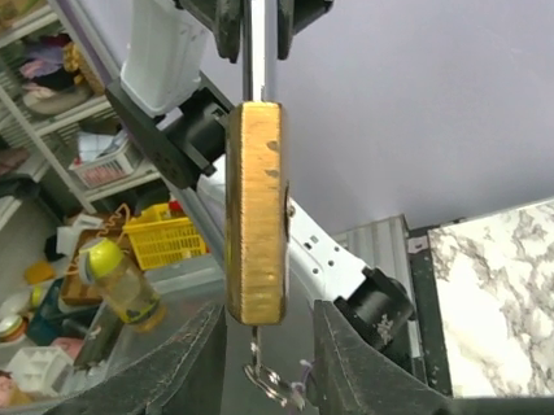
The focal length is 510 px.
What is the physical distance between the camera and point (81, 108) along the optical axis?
7.479 feet

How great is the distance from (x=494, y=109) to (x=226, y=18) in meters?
0.65

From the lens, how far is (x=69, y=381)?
2.730 feet

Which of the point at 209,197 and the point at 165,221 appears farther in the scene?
the point at 165,221

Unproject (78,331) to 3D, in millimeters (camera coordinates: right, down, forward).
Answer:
(-825, 515, 2098)

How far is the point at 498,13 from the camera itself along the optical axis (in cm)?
63.0

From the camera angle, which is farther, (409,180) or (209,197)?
(409,180)

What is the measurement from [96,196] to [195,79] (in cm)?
215.9

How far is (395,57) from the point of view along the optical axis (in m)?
0.68

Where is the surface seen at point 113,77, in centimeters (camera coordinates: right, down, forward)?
(-21.5, -17.1, 68.8)

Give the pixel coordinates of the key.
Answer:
(261, 376)

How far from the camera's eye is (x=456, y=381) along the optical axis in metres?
0.56

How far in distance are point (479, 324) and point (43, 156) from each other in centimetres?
250.7

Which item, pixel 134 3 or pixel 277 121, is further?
pixel 134 3

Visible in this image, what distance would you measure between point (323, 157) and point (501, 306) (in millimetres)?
329

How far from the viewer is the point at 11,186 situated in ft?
7.88

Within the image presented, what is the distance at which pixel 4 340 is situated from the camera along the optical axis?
219.3 cm

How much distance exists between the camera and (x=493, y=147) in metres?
0.73
